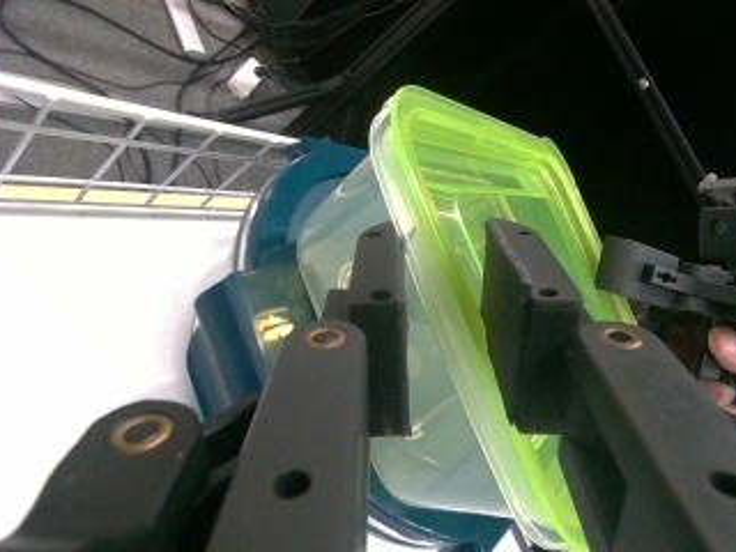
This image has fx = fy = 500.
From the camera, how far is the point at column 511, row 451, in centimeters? 9.9cm
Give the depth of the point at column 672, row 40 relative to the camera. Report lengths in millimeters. 1098mm
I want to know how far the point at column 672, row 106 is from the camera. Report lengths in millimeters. 1132mm
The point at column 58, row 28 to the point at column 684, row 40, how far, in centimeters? 145.0cm
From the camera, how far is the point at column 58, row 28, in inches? 48.0in
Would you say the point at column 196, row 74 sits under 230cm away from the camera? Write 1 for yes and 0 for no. 1
